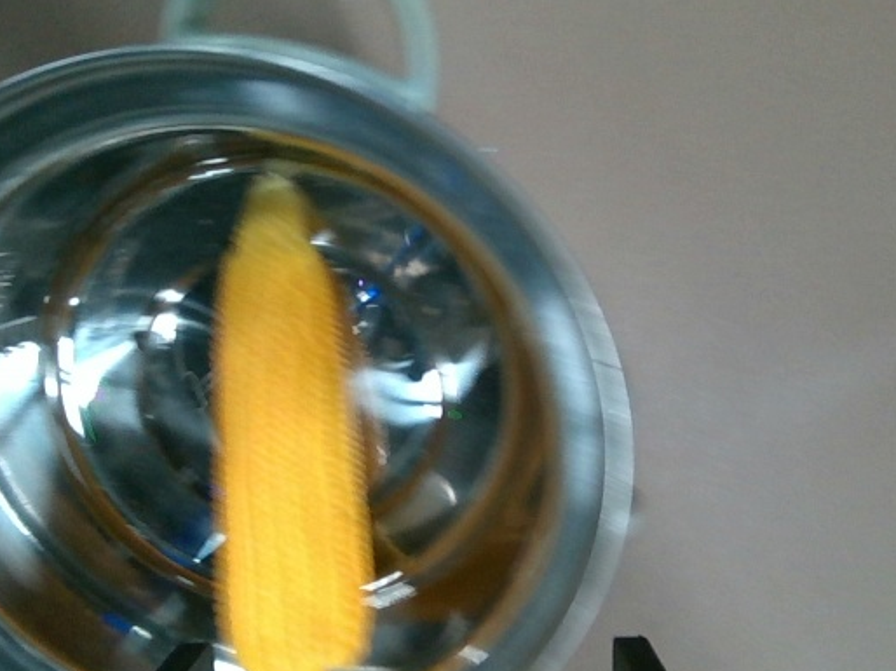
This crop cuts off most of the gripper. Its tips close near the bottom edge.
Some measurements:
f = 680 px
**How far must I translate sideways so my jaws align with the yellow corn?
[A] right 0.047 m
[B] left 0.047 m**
B

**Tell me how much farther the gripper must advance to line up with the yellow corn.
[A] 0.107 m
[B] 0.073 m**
B

